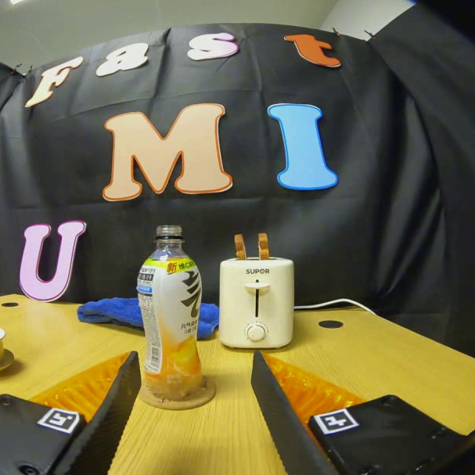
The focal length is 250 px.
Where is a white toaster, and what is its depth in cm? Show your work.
Position in the image: (255, 280)
Endpoints: (219, 302), (293, 302)
Size in the image = 293 − 219 = 74 px
Actual size ≈ 11.9 cm
Depth = focal length × actual size / size in the image = 250 × 11.9 / 74 = 40.2 cm
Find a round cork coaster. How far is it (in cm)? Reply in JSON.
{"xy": [199, 396], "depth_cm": 23.4}
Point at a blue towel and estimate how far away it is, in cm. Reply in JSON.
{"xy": [116, 310], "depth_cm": 48.3}
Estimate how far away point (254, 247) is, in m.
0.604
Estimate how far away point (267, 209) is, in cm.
59.7
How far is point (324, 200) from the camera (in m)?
0.562
